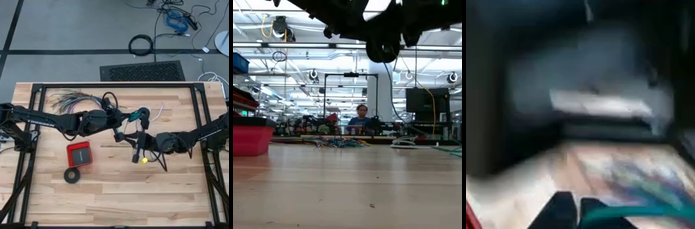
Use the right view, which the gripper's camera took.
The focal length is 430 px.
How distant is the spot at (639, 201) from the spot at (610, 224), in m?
approx. 0.438 meters
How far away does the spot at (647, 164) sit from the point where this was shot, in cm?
approx. 61.6 centimeters
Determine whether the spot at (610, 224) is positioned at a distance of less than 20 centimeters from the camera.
yes
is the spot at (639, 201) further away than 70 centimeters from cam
no
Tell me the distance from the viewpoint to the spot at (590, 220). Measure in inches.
approx. 3.5 inches
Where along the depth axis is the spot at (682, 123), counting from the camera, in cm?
approx. 11.8 centimeters
